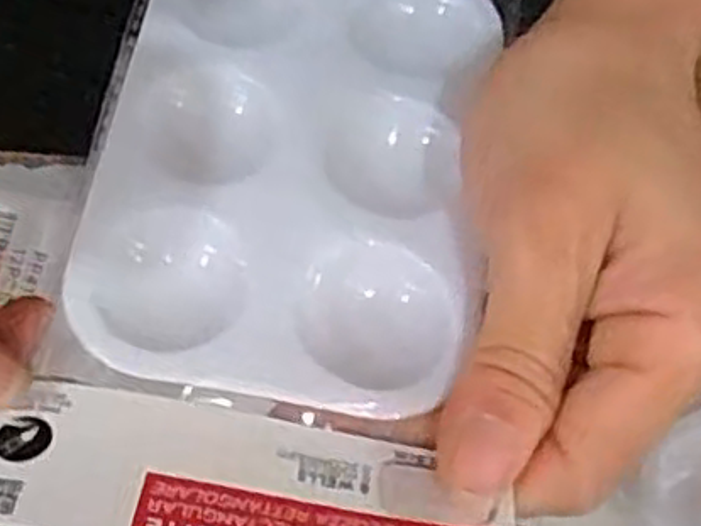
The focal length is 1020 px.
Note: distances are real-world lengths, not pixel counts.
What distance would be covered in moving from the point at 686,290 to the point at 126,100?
0.128m

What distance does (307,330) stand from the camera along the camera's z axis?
208 millimetres

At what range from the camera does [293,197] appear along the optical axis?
0.734 ft

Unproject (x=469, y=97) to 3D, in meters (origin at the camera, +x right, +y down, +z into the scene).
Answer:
(0.028, -0.039, 0.242)

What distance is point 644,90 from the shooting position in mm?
199

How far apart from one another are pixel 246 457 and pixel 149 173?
69mm

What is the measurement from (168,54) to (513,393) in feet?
0.371

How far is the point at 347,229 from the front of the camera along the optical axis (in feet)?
0.725

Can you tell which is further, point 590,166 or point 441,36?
point 441,36

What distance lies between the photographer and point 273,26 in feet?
0.813

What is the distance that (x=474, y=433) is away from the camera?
0.631 feet

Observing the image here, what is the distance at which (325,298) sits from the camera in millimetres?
212

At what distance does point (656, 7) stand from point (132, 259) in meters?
0.122

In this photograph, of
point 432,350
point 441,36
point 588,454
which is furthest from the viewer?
point 441,36

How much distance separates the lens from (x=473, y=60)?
9.76 inches

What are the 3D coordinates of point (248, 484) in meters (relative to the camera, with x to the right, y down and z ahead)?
(-0.019, 0.040, 0.185)

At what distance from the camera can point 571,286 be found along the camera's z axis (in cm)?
19.4

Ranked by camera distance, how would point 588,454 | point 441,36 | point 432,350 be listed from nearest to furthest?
point 588,454 < point 432,350 < point 441,36

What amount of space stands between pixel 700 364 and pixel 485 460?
42 millimetres

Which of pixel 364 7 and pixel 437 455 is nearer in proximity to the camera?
pixel 437 455

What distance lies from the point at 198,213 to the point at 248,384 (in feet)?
0.132

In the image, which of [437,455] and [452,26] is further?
[452,26]

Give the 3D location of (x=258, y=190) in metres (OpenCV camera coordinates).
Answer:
(-0.020, -0.016, 0.223)
